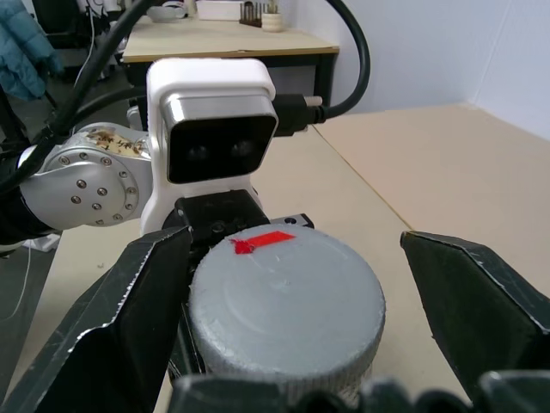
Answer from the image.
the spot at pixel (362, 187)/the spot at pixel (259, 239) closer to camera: spot at pixel (259, 239)
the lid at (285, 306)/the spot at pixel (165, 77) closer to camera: lid at (285, 306)
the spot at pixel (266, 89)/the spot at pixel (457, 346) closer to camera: spot at pixel (457, 346)
